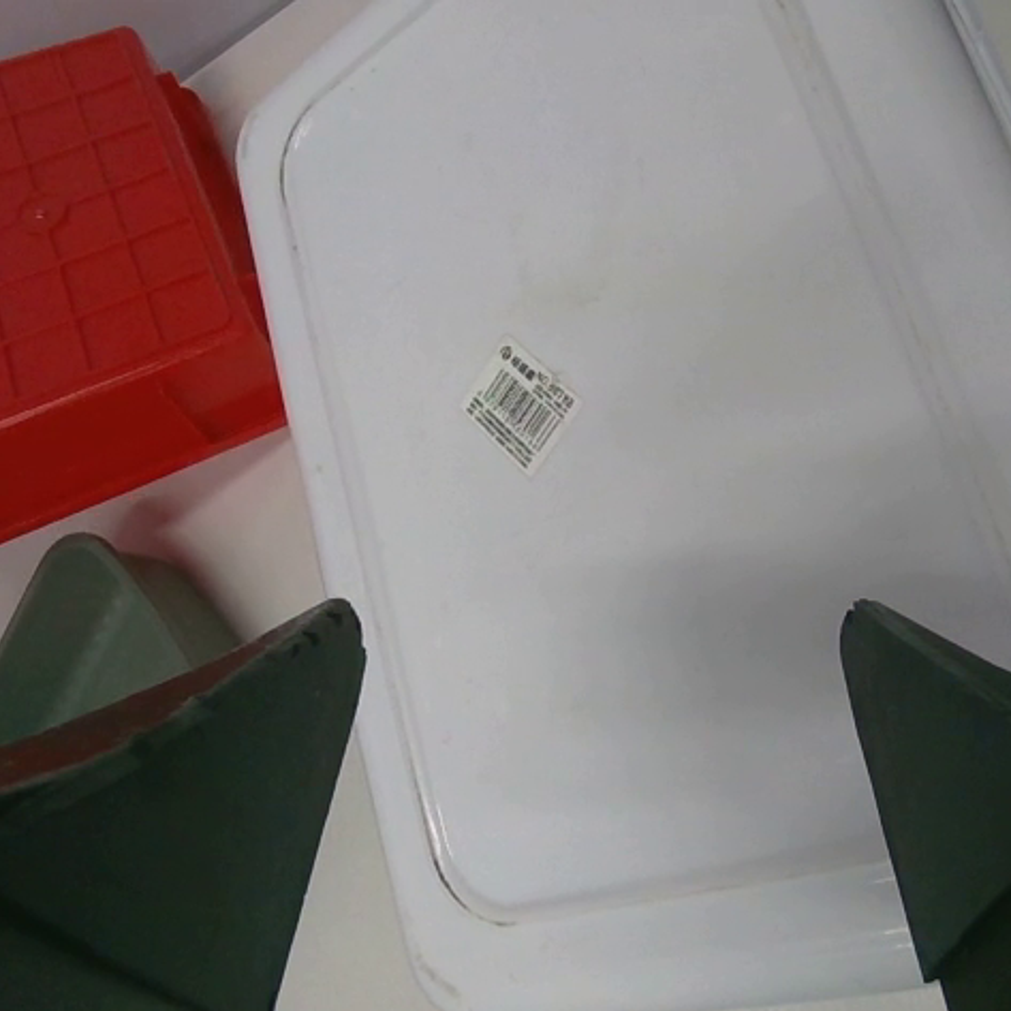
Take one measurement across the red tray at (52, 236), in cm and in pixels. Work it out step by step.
True size ≈ 28.3 cm
Edges: (20, 55), (104, 498)
Size in the image = √((104 - 20)² + (498 - 55)²) = 451 px
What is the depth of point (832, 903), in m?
0.209
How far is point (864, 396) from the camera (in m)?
0.210
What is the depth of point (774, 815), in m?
0.217
